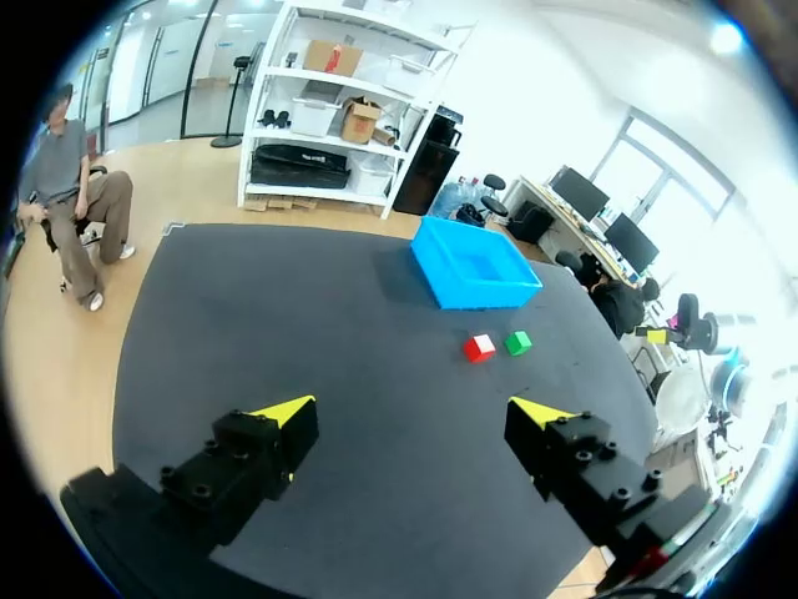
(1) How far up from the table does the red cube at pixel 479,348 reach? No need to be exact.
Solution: 3 centimeters
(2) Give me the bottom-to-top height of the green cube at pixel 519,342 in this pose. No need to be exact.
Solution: 3 centimeters
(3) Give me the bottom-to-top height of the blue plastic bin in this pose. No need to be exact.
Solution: 7 centimeters
